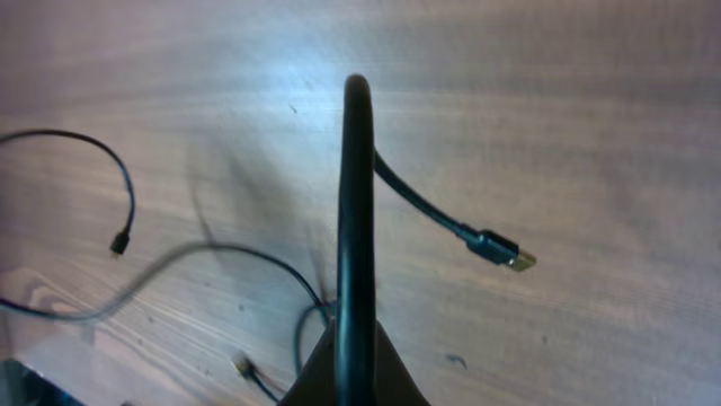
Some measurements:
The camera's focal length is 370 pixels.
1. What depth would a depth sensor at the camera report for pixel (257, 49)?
35.7 centimetres
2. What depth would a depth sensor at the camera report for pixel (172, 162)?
44.1 centimetres
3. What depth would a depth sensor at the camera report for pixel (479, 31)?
26.5 centimetres
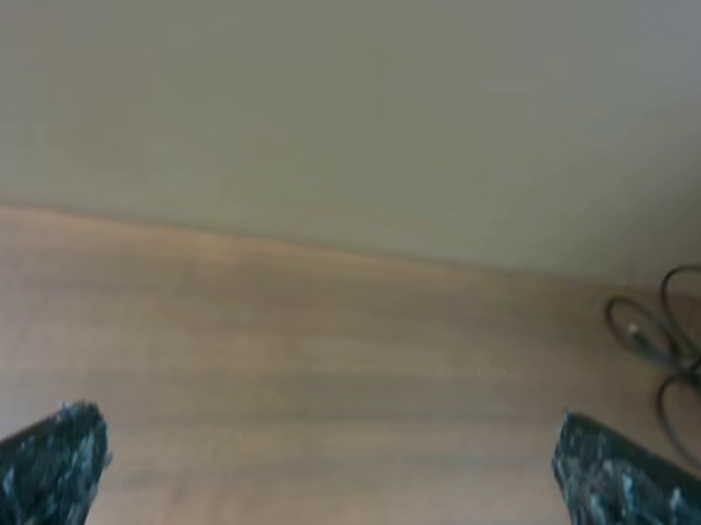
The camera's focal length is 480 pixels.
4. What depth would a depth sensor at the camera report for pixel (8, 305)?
39.8 centimetres
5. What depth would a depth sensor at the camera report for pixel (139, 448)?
35.9 centimetres
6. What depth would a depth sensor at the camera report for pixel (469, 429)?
48.4 centimetres
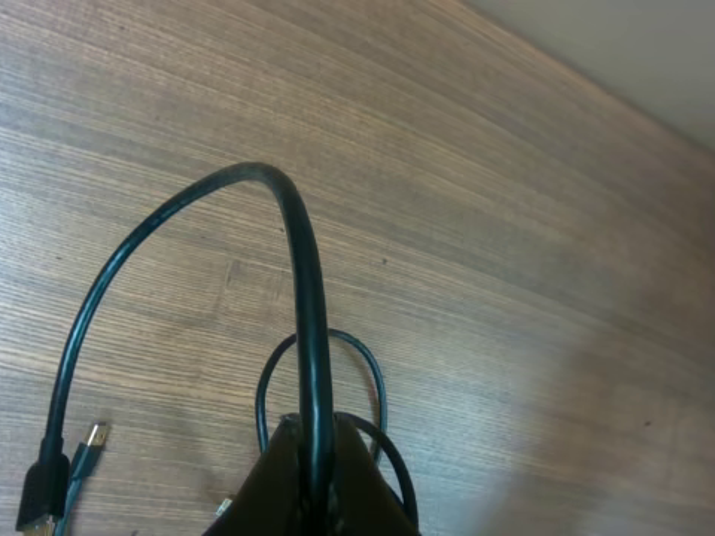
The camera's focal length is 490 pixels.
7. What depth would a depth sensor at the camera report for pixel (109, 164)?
29.4 centimetres
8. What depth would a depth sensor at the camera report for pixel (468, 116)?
42.9 centimetres
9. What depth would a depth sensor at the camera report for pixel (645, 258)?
51.7 centimetres
